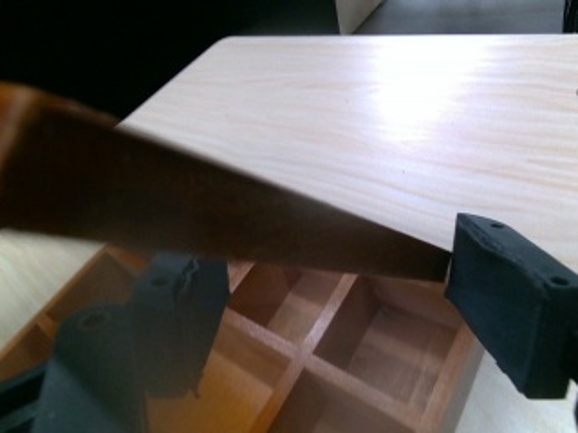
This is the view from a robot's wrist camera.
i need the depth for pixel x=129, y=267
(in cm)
29.9 cm

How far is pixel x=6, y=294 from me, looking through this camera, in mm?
398 mm

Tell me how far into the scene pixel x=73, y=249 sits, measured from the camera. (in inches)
16.1 in

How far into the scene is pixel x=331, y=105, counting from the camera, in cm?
41.6 cm

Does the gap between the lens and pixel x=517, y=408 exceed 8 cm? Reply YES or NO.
YES

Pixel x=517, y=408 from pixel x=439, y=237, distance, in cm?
11.2 cm

